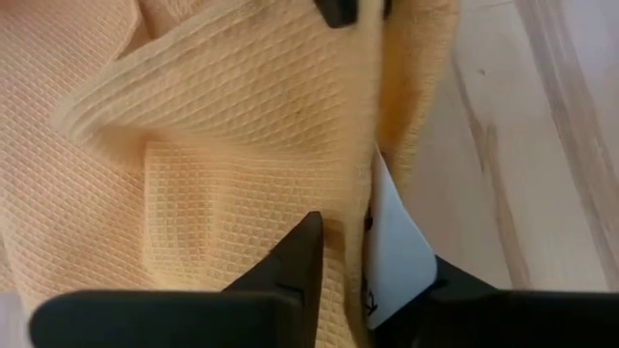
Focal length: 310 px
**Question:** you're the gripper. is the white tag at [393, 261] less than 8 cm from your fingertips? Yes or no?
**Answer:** Yes.

